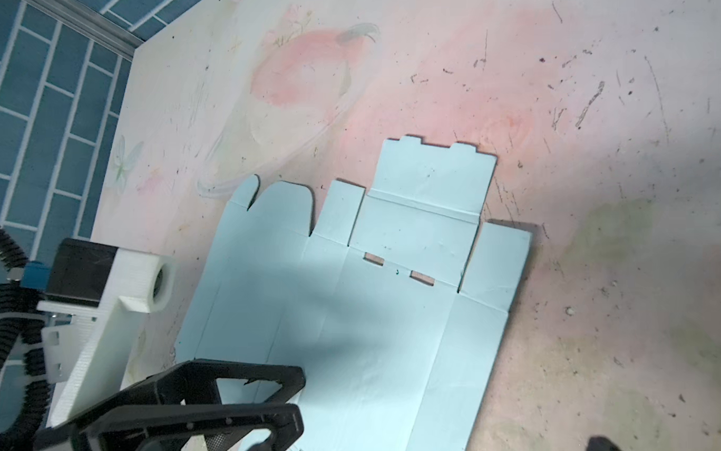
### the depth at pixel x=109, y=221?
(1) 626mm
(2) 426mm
1

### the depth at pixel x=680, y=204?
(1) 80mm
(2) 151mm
2

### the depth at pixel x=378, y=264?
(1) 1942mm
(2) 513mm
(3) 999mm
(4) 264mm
4

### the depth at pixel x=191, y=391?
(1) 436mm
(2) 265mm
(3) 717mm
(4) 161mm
2

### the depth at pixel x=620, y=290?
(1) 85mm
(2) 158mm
2

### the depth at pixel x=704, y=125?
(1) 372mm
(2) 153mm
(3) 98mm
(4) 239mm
2

